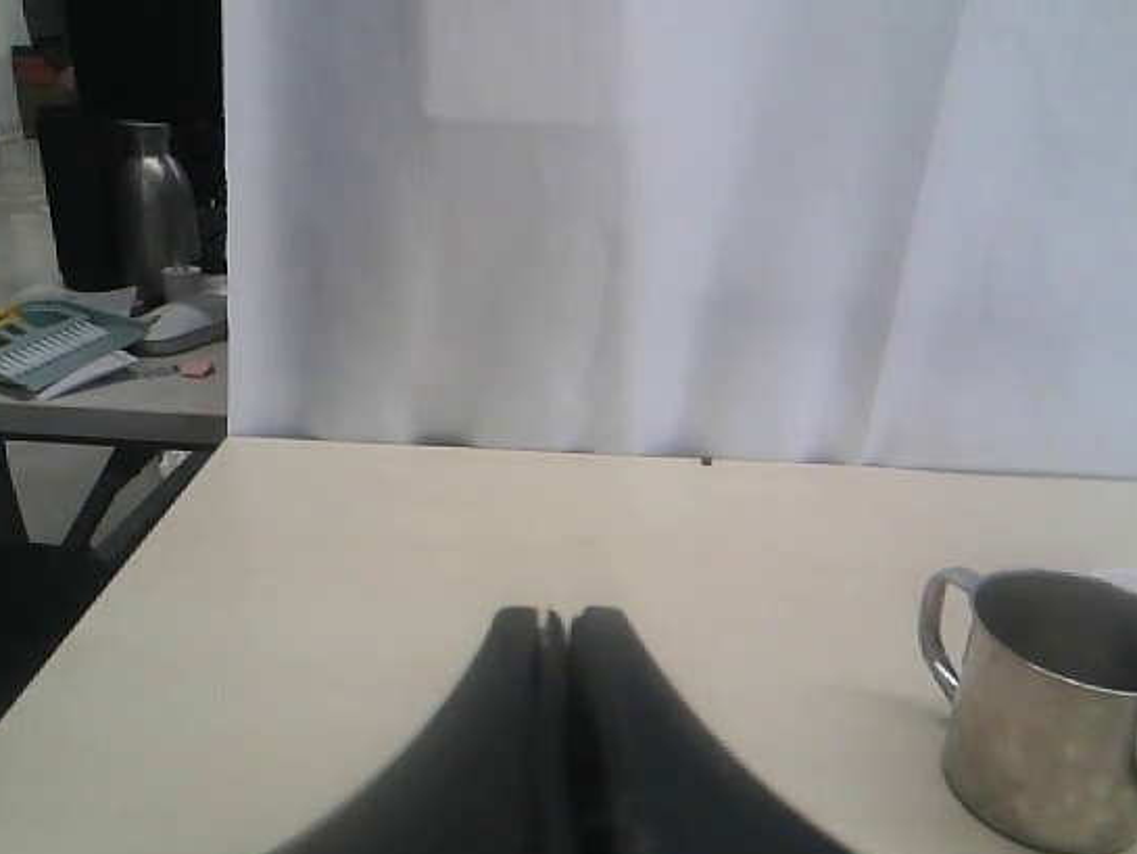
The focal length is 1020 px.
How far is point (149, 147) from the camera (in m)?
0.992
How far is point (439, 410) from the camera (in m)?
0.701
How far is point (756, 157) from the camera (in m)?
0.614
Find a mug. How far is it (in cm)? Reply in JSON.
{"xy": [1071, 688], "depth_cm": 36.2}
